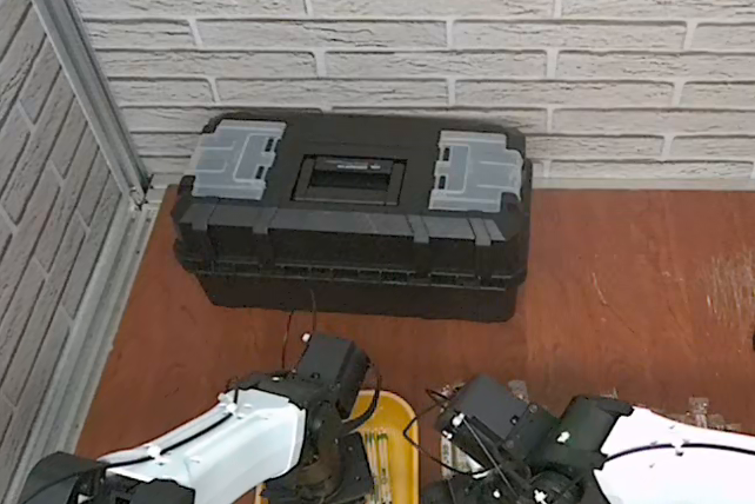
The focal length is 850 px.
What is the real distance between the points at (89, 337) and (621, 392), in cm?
69.5
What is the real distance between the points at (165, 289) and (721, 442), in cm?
79.1
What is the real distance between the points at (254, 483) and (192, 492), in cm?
13.0
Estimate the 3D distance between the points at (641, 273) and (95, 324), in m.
0.73
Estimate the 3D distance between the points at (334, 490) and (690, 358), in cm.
47.0
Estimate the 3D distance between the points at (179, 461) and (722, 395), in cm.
67.9
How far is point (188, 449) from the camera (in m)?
0.55
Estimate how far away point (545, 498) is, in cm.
62.1
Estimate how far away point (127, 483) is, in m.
0.50
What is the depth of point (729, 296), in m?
1.11
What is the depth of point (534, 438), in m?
0.68
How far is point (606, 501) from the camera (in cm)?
61.2
